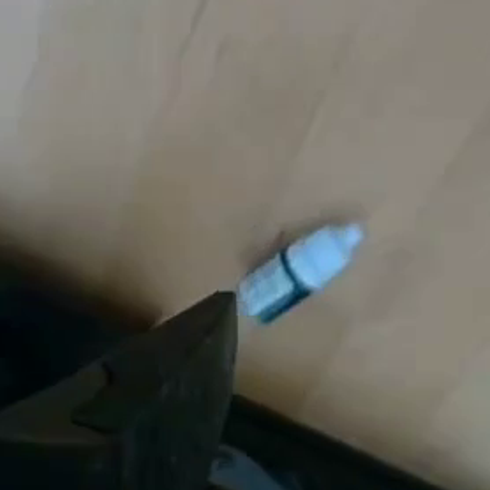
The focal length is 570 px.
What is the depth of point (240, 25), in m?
0.17
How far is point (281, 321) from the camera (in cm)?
21.2
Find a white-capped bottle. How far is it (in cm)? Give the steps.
Position in the image: (312, 259)
Edge pixels: (286, 247), (316, 291)
Span in the image = √((316 - 286)² + (291 - 247)²) = 53 px
True span ≈ 1.8 cm
Depth = focal length · true span / span in the image = 570 · 1.8 / 53 = 19.4 cm
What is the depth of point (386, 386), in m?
0.22
